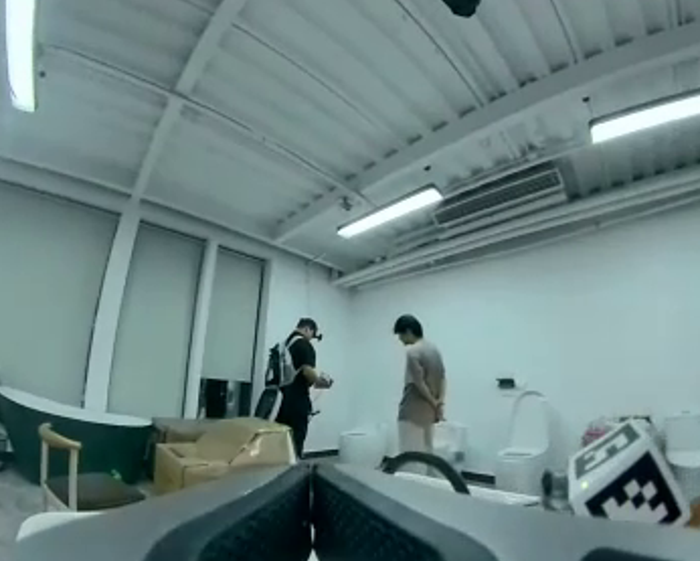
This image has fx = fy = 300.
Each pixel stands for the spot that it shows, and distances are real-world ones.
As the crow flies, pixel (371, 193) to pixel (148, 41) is 2.25 m.
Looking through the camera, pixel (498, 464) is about 2.17 m away.
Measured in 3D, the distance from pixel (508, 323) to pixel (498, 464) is 1.48 m.
